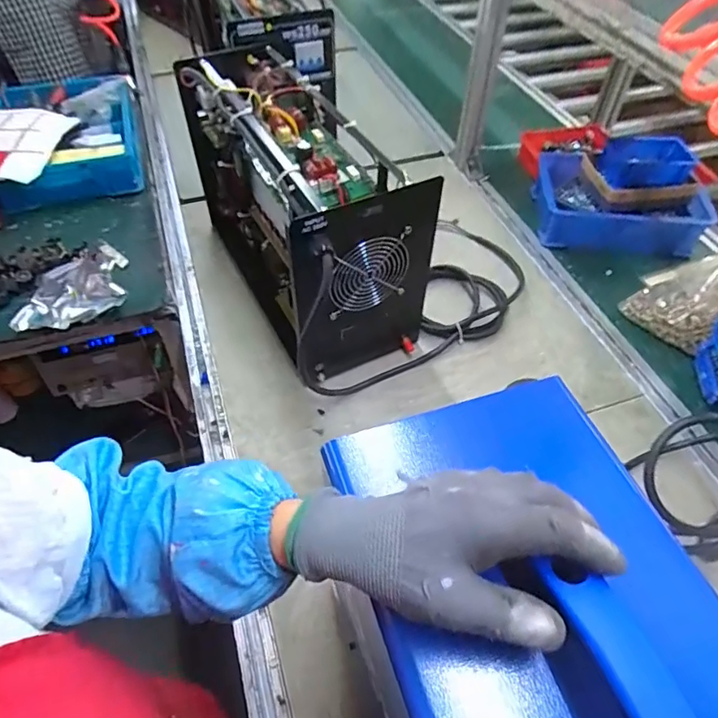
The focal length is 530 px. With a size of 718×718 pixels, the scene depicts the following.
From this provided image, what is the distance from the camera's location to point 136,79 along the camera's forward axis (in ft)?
4.696

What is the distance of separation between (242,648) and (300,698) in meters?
0.083

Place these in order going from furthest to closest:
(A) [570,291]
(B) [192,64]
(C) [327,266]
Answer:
1. (A) [570,291]
2. (B) [192,64]
3. (C) [327,266]

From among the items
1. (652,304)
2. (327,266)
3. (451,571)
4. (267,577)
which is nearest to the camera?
(451,571)

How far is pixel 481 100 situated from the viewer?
42.74 inches

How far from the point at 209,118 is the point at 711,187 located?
1126mm

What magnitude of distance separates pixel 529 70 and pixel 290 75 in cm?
118.9

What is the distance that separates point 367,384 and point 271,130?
40.3 centimetres

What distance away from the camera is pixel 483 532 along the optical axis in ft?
0.884

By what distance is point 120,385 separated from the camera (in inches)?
49.18

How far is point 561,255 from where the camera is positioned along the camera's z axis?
1018mm

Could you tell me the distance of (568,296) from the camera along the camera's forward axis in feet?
3.124

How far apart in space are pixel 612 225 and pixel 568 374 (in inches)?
13.44

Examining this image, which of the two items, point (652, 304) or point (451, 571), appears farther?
point (652, 304)

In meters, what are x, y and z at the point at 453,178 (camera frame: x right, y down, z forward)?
(0.221, -0.423, 1.231)

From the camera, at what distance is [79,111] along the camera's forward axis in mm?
1122

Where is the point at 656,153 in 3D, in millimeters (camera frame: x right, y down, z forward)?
(580, -400, 1025)

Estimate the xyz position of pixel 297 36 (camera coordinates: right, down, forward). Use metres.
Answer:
(-0.111, -0.585, 0.954)

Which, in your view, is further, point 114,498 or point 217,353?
point 217,353

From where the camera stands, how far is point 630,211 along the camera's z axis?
97.7cm

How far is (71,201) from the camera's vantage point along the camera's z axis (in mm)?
1013

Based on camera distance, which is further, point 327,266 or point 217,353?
point 217,353

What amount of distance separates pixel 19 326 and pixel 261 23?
2.117 feet
